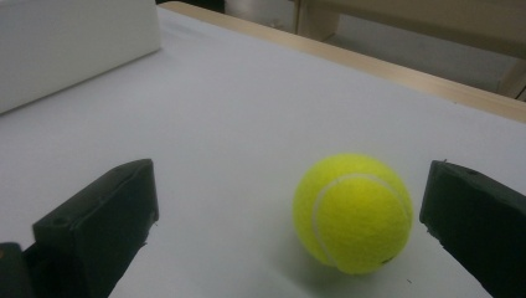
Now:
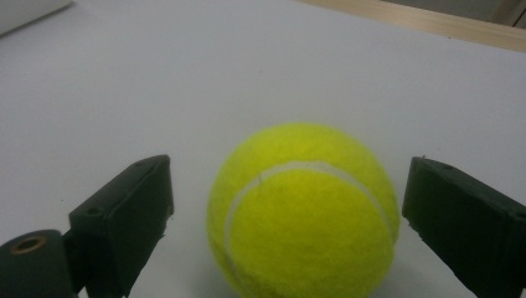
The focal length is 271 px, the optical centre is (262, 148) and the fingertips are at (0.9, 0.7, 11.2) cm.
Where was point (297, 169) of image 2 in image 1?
[358, 177]
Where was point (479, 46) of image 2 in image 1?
[479, 112]
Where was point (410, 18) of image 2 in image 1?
[425, 82]
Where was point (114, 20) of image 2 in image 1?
[191, 64]
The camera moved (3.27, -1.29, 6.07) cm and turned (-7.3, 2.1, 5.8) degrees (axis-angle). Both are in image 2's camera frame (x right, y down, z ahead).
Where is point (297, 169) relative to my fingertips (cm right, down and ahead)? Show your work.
In image 1: (358, 177)
Lens distortion: small
Without the rotation = (358, 177) rotated by (7.3, -2.1, -5.8) degrees = (347, 133)
Parallax in x = 347 - 297 = 50 px
Pixels from centre = 347 - 262 = 85 px
Depth = (focal length · move right - pixels from centre · move ahead) / parallax = (271 · 3.27 - 85 · 6.07) / 50 = (886.17 - 515.95) / 50 = 370.22 / 50 = 7.4 cm
Right of the camera = (x - centre x) · depth / focal length = (297 - 262) · 7.4 / 271 = 1.0 cm
Down from the camera = (y - centre y) · depth / focal length = (169 - 148) · 7.4 / 271 = 0.6 cm
Offset = (right, down, depth) - fingertips = (1.0, 0.6, 7.4) - (0.9, 0.7, 11.2) = (0.1, -0.1, -3.8) cm
Is that point where the fingertips would close? maybe
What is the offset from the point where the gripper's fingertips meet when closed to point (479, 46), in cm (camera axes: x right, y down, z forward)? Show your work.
In image 1: (479, 112)
Lens distortion: small, but the shift is too small to rely on once the turn is undone
Estimated depth ≈ 22.9 cm
Right of the camera ≈ 18.6 cm
Down from the camera ≈ -8.7 cm
Offset = (right, down, depth) - fingertips = (18.6, -8.7, 22.9) - (0.9, 0.7, 11.2) = (17.7, -9.4, 11.7) cm
Is that point where the fingertips would close? no
